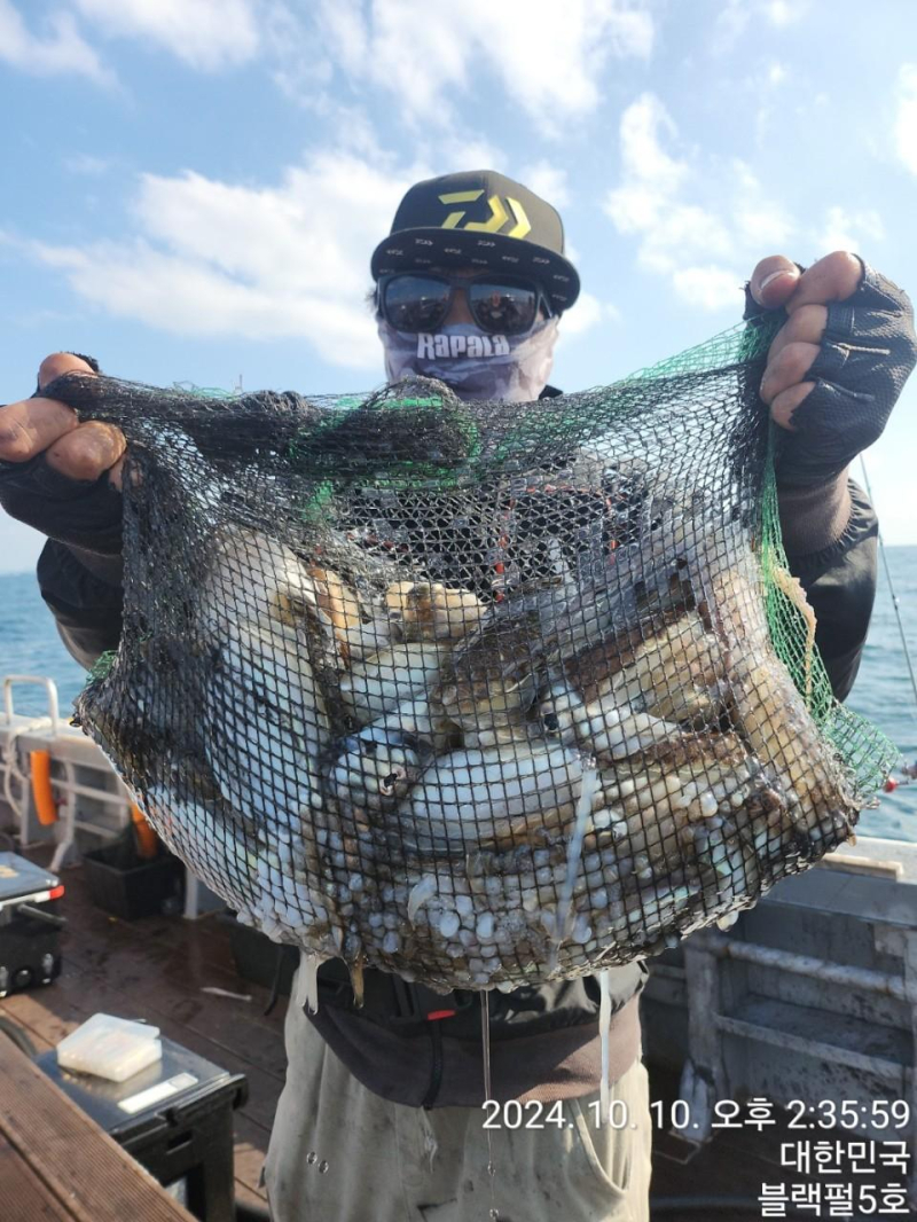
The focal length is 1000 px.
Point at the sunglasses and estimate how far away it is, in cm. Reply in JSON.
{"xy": [479, 295], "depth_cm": 98.9}
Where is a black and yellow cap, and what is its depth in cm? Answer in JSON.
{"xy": [480, 234], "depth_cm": 99.4}
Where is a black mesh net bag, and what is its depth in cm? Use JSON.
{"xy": [473, 666], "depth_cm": 61.1}
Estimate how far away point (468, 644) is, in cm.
61.9
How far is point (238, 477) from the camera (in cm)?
67.8
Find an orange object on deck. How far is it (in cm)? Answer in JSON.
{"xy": [42, 788], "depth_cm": 243.3}
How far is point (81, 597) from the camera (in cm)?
84.3
